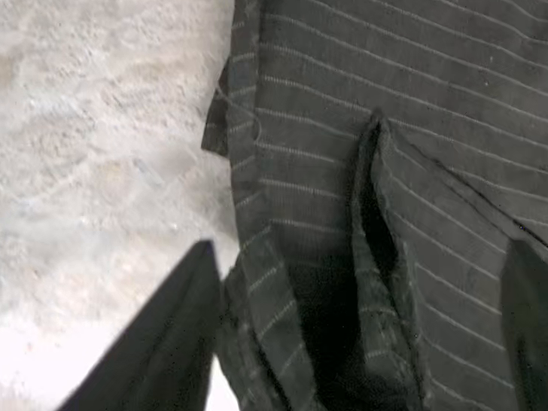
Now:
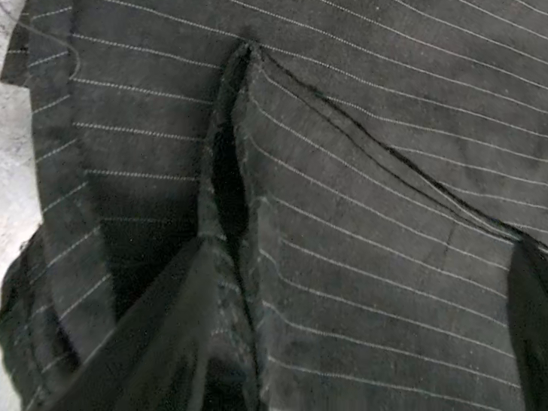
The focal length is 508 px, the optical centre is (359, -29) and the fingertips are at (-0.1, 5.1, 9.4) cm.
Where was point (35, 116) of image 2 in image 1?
[233, 172]
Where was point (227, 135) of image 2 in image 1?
[369, 191]
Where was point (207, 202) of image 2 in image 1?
[360, 244]
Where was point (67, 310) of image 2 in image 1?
[264, 330]
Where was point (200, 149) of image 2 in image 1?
[348, 204]
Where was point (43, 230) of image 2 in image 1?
[242, 260]
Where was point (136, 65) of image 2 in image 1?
[300, 133]
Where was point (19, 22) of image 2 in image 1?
[217, 101]
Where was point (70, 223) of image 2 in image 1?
[261, 257]
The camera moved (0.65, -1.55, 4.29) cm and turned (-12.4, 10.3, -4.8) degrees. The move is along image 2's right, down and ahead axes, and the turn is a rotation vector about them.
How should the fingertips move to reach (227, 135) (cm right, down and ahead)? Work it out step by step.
Match in image 1: (369, 191)
Lens distortion: small, but non-square pixels can throw off triangulation
Depth ≈ 17.9 cm
Right of the camera ≈ -4.6 cm
Down from the camera ≈ 5.4 cm
From the fingertips = (right, down, depth) − fingertips = (-4.6, 5.4, 17.9) − (-0.1, 5.1, 9.4) = (-4.5, 0.3, 8.5) cm
If I closed now, would that point be between the fingertips? no
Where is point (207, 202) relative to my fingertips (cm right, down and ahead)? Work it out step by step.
Match in image 1: (360, 244)
Lens distortion: small
Without the rotation = (360, 244) rotated by (12.4, -10.3, 4.8) degrees = (254, 114)
Shift in y = 114 − 202 = -88 px
Pixels from centre = 114 − (-29) = 143 px
Depth = (focal length × move down − pixels from centre × move ahead) / shift = (508 × (-1.55) − 143 × 4.29) / (-88) = (-787.4 − 613.47) / (-88) = -1400.87 / (-88) = 15.9 cm
Right of the camera ≈ -4.8 cm
Down from the camera ≈ 6.7 cm
From the fingertips = (right, down, depth) − fingertips = (-4.8, 6.7, 15.9) − (-0.1, 5.1, 9.4) = (-4.7, 1.6, 6.5) cm
If I closed now, would that point be between the fingertips? no
